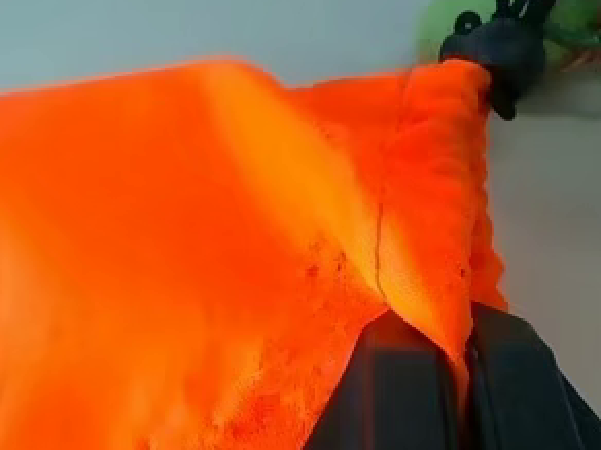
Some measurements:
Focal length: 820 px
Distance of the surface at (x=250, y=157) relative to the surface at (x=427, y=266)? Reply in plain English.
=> The distance separating the surface at (x=427, y=266) and the surface at (x=250, y=157) is roughly 0.052 metres.
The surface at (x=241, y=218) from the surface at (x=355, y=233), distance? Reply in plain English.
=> Taking depth into account, the surface at (x=241, y=218) and the surface at (x=355, y=233) are 0.031 metres apart.
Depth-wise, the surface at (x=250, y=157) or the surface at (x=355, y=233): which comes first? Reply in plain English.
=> Checking the surface at (x=250, y=157) against the surface at (x=355, y=233), the one with less depth is the surface at (x=355, y=233).
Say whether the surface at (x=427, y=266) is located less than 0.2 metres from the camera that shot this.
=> Yes
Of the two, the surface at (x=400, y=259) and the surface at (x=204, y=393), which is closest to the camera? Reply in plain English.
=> For the surface at (x=400, y=259) versus the surface at (x=204, y=393), closer to the camera is the surface at (x=400, y=259).
